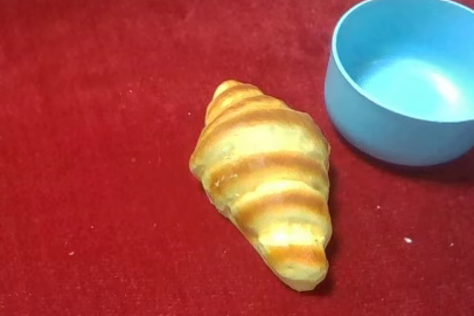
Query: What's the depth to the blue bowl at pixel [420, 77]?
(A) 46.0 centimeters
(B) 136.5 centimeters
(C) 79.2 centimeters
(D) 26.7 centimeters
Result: (A) 46.0 centimeters
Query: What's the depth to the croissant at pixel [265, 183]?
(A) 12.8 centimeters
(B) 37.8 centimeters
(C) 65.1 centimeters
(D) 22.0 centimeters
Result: (B) 37.8 centimeters
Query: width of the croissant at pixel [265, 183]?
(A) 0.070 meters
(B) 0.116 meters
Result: (A) 0.070 meters
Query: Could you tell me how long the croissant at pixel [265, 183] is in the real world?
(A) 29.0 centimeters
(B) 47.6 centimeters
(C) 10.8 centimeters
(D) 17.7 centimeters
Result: (C) 10.8 centimeters
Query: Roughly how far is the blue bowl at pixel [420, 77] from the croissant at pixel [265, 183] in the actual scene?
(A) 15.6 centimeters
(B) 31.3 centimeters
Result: (A) 15.6 centimeters
